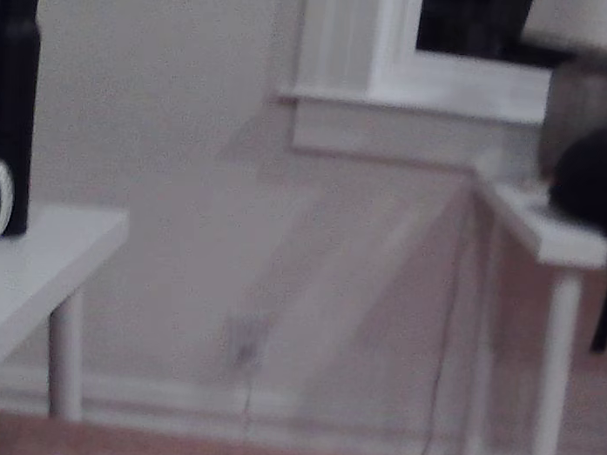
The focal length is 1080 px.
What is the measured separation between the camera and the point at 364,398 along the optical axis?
208.5 cm

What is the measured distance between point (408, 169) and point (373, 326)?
312 mm

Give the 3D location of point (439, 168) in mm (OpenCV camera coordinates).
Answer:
(249, -110, 1977)

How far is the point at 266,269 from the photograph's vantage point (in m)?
2.052

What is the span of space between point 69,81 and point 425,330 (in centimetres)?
84.8

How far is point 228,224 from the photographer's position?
2.043 meters

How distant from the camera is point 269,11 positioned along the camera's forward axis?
76.95 inches

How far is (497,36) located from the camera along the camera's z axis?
81.02 inches

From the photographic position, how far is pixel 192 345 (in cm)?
210.3

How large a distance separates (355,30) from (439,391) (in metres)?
0.714

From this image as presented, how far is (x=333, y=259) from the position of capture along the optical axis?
6.670 feet

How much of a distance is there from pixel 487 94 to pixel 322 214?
1.264ft

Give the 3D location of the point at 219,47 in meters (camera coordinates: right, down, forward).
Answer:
(-0.161, -0.340, 1.976)

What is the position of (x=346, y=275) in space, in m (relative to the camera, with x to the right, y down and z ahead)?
(0.081, 0.091, 2.038)

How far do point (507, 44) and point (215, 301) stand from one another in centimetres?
75.7

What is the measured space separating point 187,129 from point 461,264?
1.899 feet

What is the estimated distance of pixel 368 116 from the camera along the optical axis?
1969mm

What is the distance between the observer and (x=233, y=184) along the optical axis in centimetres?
202.6
